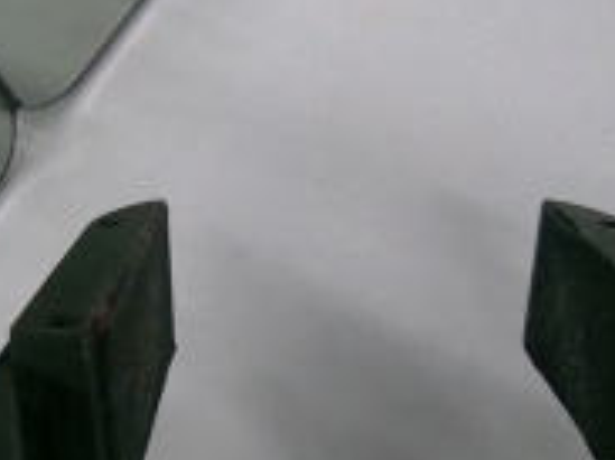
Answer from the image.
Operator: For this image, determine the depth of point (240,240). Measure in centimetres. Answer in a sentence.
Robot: Seen from the camera, point (240,240) lies at a depth of 13.8 cm.
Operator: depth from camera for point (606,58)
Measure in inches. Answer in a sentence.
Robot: From where the picture was taken, point (606,58) is about 6.0 in away.
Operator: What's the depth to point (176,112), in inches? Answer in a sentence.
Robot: The distance between the lens and point (176,112) is 5.9 in.
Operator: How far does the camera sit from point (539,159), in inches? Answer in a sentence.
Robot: Point (539,159) sits 5.6 in from the camera.
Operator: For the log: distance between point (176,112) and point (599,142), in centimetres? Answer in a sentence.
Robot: Taking depth into account, point (176,112) and point (599,142) are 8.5 cm apart.
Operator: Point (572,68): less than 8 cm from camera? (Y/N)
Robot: N
